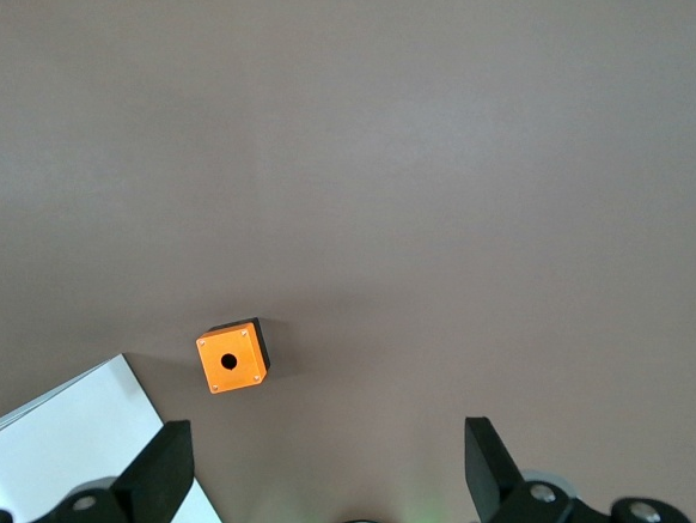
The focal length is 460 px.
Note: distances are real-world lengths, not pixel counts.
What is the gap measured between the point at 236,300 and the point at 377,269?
20.9 cm

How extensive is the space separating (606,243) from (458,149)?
249 mm

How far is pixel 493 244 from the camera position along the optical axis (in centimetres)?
64.7

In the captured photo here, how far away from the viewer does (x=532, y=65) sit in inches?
24.12

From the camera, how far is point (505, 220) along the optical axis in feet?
2.107

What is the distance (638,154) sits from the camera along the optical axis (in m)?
0.622

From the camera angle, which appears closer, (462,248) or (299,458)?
(462,248)

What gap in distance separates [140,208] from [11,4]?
12.57 inches

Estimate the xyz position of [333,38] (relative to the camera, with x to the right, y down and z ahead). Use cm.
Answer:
(-2.0, -30.0, 62.0)

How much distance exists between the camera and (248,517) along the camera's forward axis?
72.1 centimetres

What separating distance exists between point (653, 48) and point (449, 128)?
0.956 ft

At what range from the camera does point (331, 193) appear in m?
0.648

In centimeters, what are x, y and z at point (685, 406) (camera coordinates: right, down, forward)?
(50.0, 21.4, 66.7)

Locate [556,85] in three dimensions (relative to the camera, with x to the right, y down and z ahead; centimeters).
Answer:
(28.3, -23.9, 61.5)

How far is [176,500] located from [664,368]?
0.738m

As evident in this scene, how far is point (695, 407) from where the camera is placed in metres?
0.667

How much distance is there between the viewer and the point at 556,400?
2.212 feet

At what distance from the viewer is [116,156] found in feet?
2.147

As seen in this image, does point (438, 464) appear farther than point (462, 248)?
Yes

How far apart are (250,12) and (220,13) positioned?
0.041 meters
